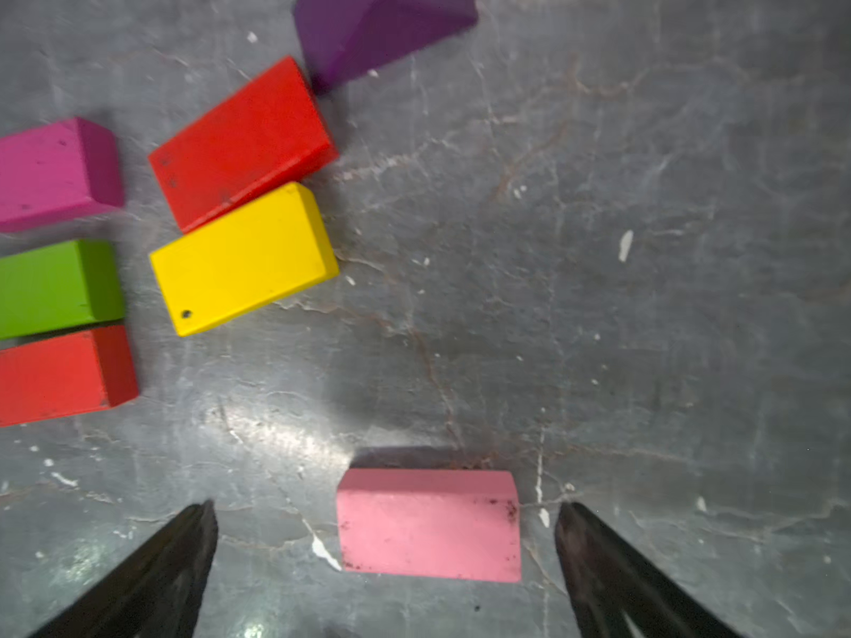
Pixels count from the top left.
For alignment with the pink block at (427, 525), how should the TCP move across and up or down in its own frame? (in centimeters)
You'd move 1.3 centimeters right and 2.3 centimeters down.
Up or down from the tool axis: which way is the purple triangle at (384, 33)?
It's up.
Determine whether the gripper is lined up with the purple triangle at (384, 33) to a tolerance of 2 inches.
nope
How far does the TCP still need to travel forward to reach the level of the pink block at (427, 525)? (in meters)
Around 0.015 meters forward.
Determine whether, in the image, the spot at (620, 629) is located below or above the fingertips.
In the image, the spot at (620, 629) is below the fingertips.
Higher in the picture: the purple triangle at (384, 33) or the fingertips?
The purple triangle at (384, 33) is higher in the picture.
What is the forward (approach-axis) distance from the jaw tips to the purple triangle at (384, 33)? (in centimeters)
6.8 centimeters forward.
